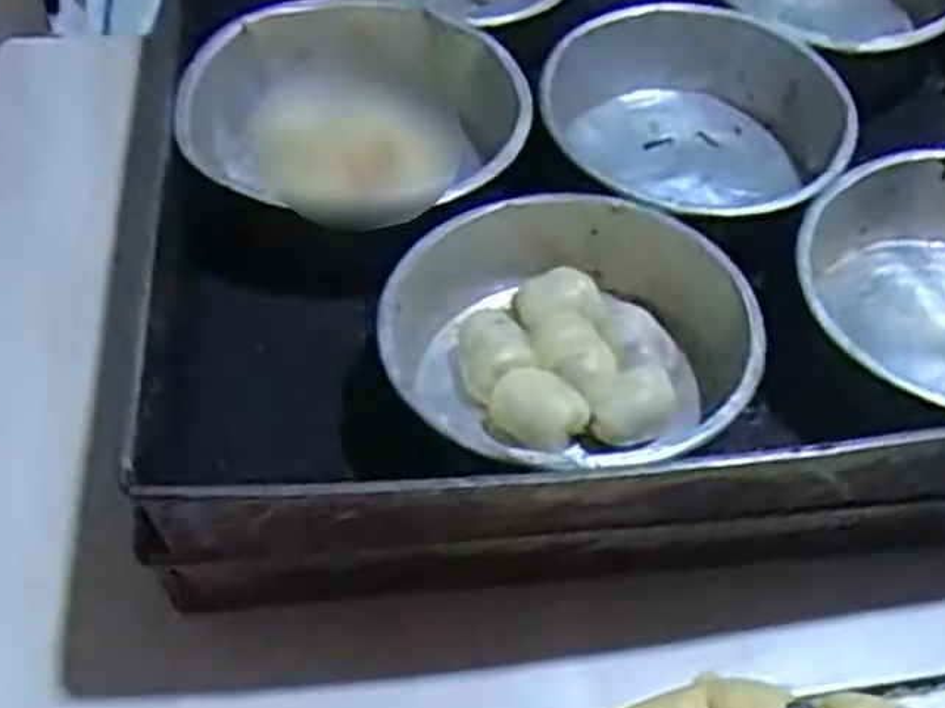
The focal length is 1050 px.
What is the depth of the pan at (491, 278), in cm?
45.0
